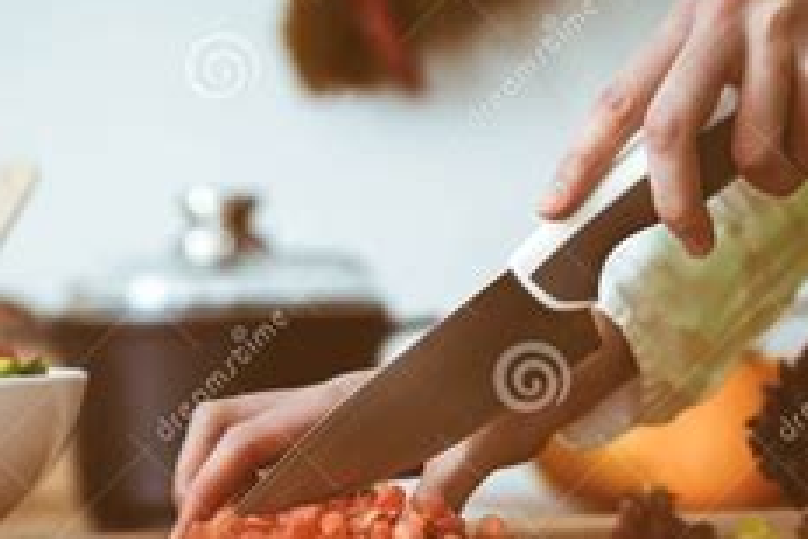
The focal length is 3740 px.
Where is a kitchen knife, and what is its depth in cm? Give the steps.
Position in the image: (484, 348)
Opposite edges: (243, 512), (732, 127)
Span in the image = √((732 − 243)² + (512 − 127)²) = 622 px
Real span ≈ 31.2 cm
Distance = focal length × real span ÷ span in the image = 3740 × 31.2 ÷ 622 = 187.6 cm
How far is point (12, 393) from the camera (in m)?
2.084
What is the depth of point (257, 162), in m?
2.107
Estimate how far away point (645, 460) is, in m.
2.190
